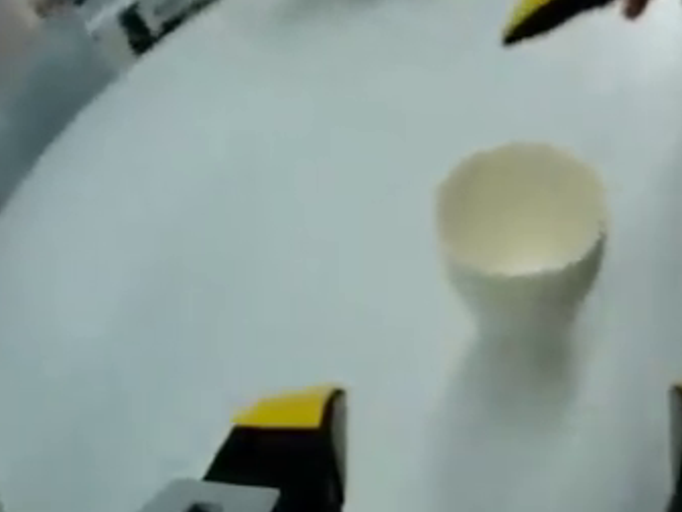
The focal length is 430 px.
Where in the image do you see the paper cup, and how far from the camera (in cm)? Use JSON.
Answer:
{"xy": [518, 228], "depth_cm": 15.9}

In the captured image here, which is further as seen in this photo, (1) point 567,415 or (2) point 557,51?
(2) point 557,51

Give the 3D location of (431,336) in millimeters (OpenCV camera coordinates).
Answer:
(56, 51, 270)

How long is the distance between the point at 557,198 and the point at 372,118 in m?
0.301

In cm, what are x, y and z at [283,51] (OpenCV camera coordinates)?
(-11.0, -30.8, 62.7)

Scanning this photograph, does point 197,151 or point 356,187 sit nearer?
point 356,187

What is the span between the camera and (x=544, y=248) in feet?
0.488

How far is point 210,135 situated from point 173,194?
0.100m

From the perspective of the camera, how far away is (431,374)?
0.255 metres

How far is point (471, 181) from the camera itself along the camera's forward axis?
0.594ft

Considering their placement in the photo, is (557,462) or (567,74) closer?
(557,462)

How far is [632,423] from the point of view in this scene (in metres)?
0.187

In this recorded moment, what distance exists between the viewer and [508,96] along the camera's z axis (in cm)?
38.2

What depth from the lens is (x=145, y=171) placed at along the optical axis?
1.795ft

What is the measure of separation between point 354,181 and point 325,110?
13.4 centimetres

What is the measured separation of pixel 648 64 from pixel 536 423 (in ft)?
1.307

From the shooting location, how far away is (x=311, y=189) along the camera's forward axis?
0.395m

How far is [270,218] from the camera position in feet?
1.286
